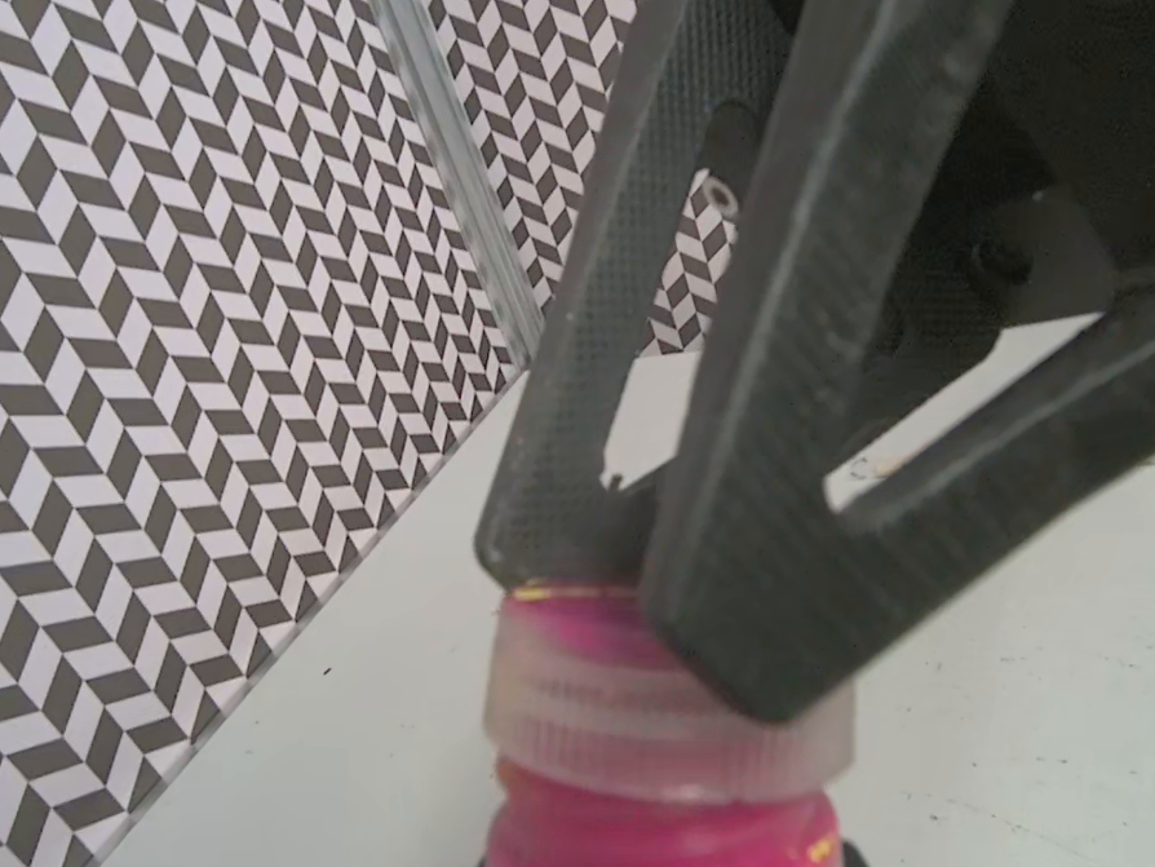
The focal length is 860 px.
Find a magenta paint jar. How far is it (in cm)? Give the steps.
Position in the image: (668, 852)
Opposite edges: (490, 839), (839, 839)
Span in pixels = 839 - 490 = 349 px
Real span ≈ 3.0 cm
Distance = focal length × real span / span in pixels = 860 × 3.0 / 349 = 7.4 cm
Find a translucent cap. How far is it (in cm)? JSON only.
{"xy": [598, 712], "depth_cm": 7.2}
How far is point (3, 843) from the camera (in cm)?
44.8
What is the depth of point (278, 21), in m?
0.629
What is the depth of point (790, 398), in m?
0.064
